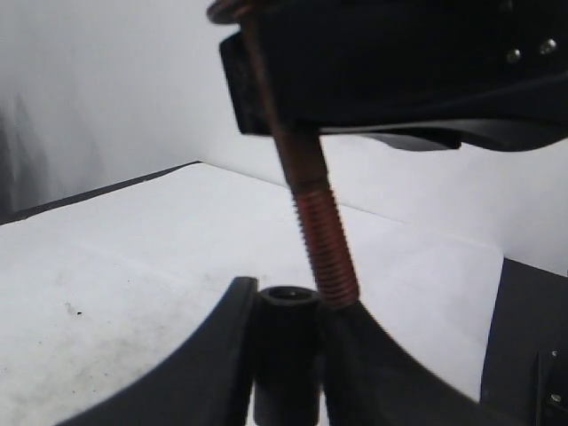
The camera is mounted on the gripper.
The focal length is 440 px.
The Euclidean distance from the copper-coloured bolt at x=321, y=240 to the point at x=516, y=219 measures 26.6 inches.
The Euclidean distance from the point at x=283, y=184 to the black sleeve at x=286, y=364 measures 30.0 inches.
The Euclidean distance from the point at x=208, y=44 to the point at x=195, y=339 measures 32.8 inches.
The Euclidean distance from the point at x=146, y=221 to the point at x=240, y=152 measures 11.7 inches.
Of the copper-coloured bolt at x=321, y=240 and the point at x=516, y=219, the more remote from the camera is the point at x=516, y=219.
